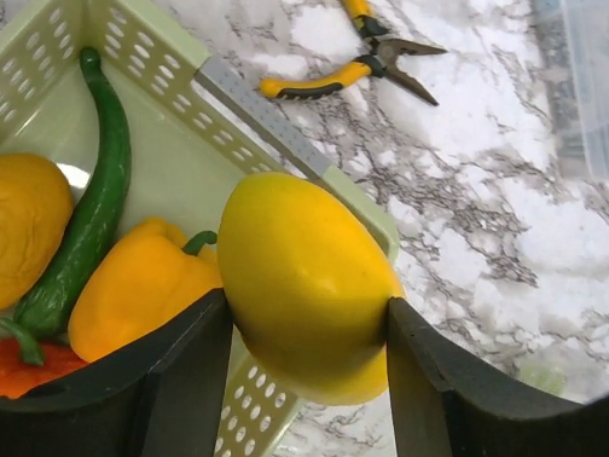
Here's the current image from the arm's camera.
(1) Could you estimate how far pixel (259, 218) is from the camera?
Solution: The photo places pixel (259, 218) at a depth of 12.6 cm.
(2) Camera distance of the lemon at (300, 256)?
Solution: Judging by eye, the lemon at (300, 256) is 12.1 cm from the camera.
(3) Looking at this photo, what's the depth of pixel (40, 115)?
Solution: Along the camera's viewing axis, pixel (40, 115) is 27.3 cm out.
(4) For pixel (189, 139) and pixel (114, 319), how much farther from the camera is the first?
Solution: The difference in camera distance, pixel (189, 139) minus pixel (114, 319), is 7.1 cm.
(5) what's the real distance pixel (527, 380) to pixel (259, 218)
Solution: Pixel (527, 380) and pixel (259, 218) sit about 40.8 cm from each other.
